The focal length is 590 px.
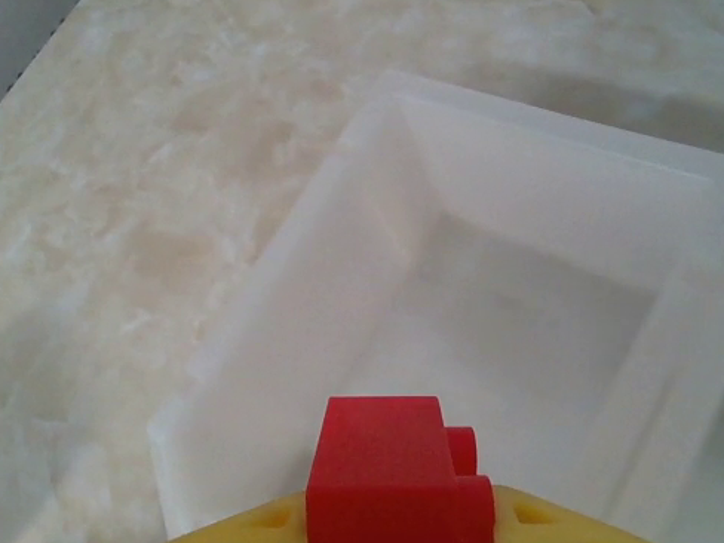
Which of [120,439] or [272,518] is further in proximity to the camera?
[120,439]

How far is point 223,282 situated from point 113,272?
0.237 feet

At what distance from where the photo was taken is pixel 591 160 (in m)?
0.167

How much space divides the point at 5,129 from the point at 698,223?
0.434m

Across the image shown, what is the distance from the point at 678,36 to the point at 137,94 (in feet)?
1.011

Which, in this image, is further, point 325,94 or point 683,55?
point 325,94

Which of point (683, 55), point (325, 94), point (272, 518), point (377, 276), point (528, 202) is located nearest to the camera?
point (272, 518)

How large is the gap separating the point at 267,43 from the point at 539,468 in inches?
11.16

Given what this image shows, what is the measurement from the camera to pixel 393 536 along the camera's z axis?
0.221 ft

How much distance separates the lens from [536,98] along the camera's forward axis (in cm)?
27.3

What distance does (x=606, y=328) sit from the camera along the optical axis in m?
0.213

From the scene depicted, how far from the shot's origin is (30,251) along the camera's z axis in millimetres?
349

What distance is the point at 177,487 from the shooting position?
0.181 metres

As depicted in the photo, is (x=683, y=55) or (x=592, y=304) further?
(x=683, y=55)

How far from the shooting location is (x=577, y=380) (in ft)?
0.687

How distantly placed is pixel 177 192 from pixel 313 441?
0.548 feet

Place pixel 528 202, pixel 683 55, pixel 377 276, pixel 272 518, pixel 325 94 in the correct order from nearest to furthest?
pixel 272 518 → pixel 528 202 → pixel 377 276 → pixel 683 55 → pixel 325 94

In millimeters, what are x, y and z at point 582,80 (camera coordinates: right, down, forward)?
(102, -88, 269)

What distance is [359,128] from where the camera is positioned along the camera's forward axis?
0.646ft

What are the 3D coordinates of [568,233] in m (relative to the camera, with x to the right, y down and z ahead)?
(0.074, -0.013, 0.207)

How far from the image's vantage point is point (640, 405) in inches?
5.05

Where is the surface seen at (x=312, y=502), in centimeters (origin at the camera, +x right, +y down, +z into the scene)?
(-0.6, 2.7, 6.7)

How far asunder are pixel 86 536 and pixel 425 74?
27.1 cm
